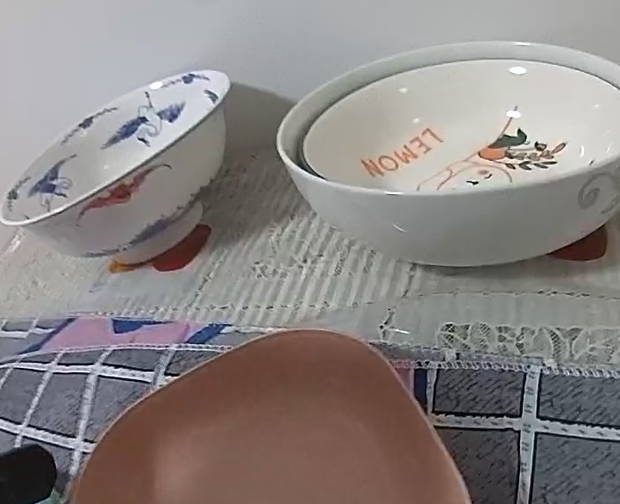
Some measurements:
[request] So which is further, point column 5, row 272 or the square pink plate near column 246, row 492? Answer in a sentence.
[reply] Seen from the camera, of point column 5, row 272 and the square pink plate near column 246, row 492 the further one is point column 5, row 272.
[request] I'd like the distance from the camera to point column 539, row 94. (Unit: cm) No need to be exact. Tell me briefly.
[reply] Point column 539, row 94 sits 31 cm from the camera.
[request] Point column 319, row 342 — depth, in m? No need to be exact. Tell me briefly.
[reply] The depth of point column 319, row 342 is 0.21 m.
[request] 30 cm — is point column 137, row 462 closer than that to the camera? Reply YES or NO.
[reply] YES
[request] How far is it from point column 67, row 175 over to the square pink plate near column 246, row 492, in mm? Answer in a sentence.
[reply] Measured point to point, point column 67, row 175 and the square pink plate near column 246, row 492 are 318 mm apart.
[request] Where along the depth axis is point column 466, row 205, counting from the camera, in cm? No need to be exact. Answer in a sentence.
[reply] Point column 466, row 205 lies at roughly 20 cm from the camera.
